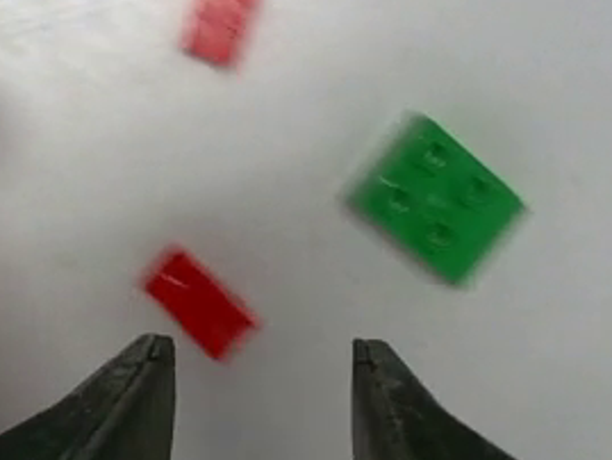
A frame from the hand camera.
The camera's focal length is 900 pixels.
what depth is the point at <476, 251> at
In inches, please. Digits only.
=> 10.3
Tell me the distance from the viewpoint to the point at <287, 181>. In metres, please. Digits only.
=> 0.266
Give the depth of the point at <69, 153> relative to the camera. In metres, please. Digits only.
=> 0.256
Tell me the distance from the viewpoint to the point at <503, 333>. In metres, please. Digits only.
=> 0.284
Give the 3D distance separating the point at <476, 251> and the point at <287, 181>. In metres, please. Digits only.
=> 0.059
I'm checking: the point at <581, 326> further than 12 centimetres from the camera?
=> yes
